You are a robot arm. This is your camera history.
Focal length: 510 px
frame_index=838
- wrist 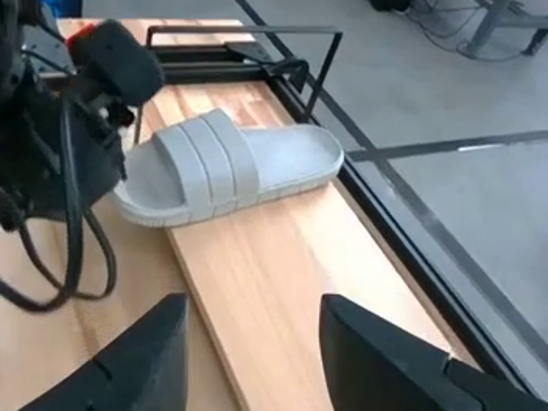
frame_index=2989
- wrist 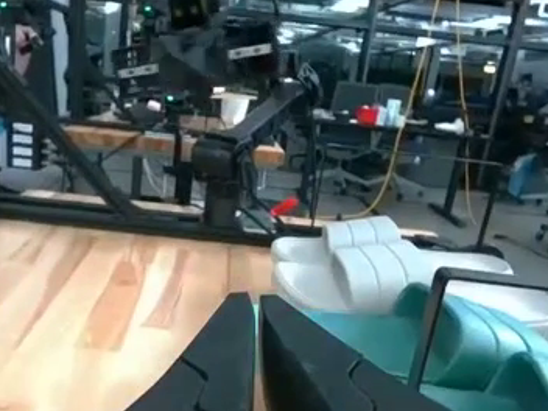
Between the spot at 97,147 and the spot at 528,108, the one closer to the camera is the spot at 97,147.
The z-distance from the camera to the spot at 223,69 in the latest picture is 54 cm.
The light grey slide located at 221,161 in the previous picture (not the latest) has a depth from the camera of 45 cm.
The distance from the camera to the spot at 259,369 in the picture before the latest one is 39 cm.
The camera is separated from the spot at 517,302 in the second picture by 46 cm.
